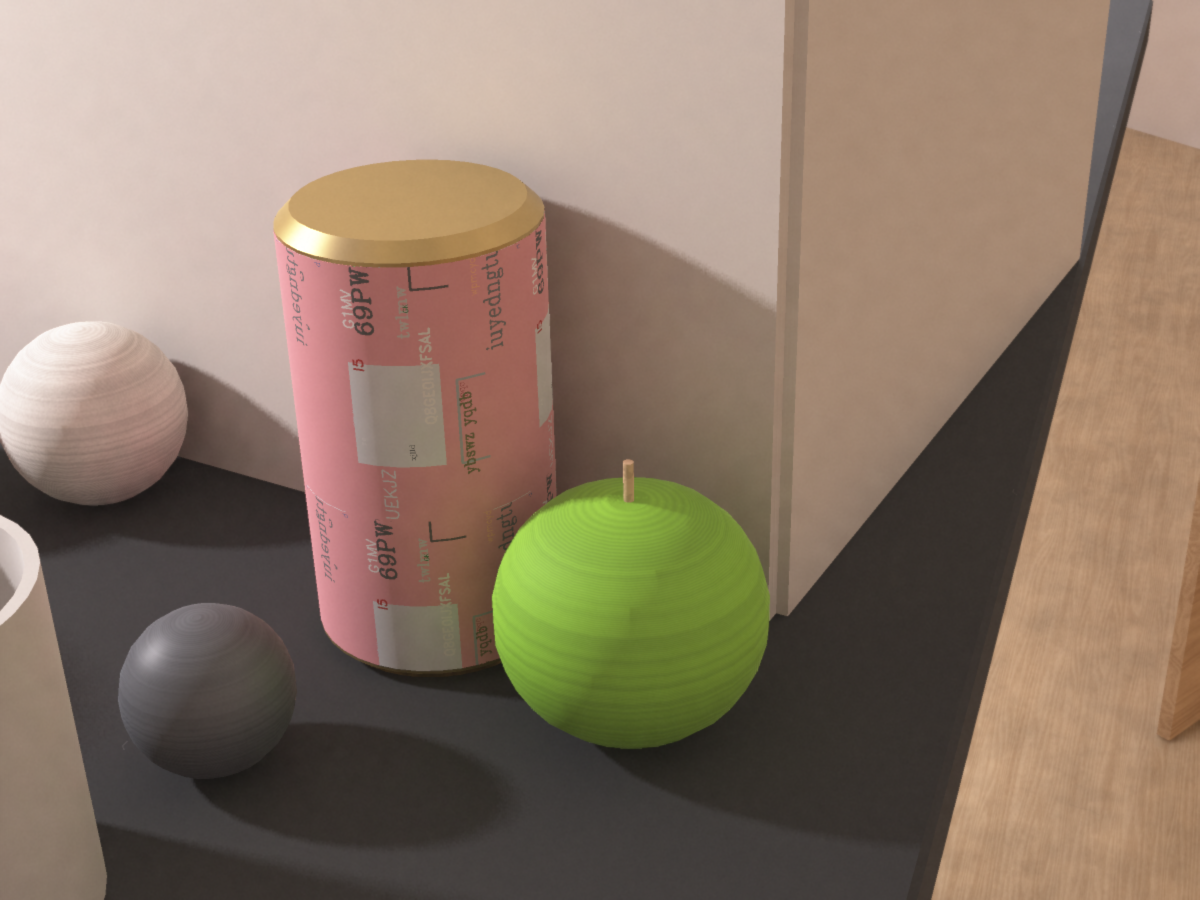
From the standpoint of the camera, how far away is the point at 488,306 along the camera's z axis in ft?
1.289

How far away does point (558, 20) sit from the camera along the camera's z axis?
1.343 ft

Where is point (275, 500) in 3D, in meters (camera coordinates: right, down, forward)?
(-0.102, 0.016, 0.525)

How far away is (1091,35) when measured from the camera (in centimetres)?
62.1

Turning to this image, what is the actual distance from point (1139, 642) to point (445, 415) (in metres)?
1.475

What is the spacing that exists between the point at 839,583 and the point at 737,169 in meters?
0.133

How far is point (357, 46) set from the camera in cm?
44.3

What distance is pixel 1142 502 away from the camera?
1985 mm

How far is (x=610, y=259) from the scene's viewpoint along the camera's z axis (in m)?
0.432

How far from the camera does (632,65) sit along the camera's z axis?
0.404 metres

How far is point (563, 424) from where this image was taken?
463mm

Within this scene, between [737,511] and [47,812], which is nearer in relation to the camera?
[47,812]

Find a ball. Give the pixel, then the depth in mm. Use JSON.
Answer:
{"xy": [92, 413], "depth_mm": 491}

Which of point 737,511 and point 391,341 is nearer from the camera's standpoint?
point 391,341

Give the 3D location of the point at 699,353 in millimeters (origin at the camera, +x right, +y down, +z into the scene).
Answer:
(26, -25, 431)

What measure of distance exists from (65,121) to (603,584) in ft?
0.812

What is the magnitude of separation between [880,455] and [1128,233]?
2.412 m

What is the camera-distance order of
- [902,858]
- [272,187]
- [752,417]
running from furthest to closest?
[272,187], [752,417], [902,858]
